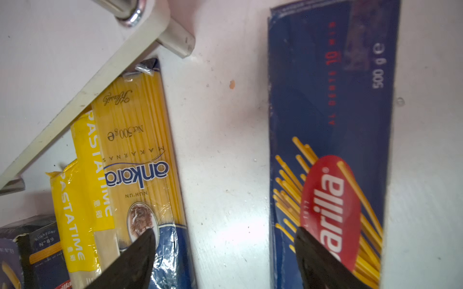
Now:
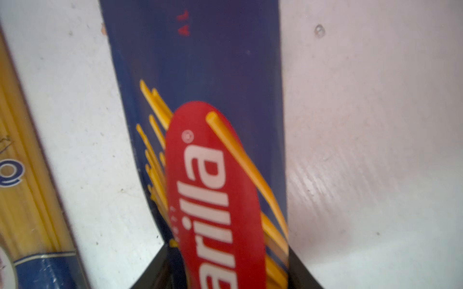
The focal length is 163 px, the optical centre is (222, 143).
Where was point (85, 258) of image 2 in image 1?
[191, 232]
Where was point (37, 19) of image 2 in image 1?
[186, 74]
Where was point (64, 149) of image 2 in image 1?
[189, 157]
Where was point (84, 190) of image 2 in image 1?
[199, 186]
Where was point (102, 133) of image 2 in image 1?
[219, 150]
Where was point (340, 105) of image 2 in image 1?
[412, 155]
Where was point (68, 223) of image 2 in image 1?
[184, 206]
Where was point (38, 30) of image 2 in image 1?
[185, 81]
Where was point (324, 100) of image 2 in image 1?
[398, 150]
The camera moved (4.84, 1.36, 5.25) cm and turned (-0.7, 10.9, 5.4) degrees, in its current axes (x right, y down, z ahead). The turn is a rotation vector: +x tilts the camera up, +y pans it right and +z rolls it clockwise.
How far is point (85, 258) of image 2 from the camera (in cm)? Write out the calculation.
Match in image 1: (191, 232)
Lens distortion: small, but non-square pixels can throw off triangulation
Depth by eye ≈ 13.1 cm
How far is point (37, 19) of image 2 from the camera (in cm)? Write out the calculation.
Match in image 1: (186, 74)
Lens distortion: small, but non-square pixels can throw off triangulation
Depth by eye ≈ 11.0 cm
